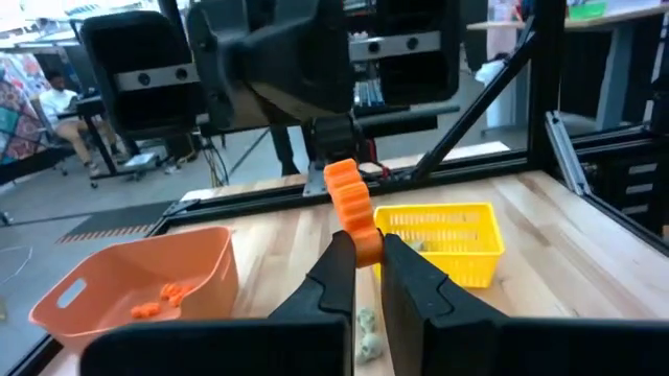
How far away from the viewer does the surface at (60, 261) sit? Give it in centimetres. Somewhere near 245.0 centimetres.
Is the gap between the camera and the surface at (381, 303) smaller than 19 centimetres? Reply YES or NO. YES
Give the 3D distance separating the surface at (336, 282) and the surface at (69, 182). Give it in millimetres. About 5458 millimetres, straight-line.
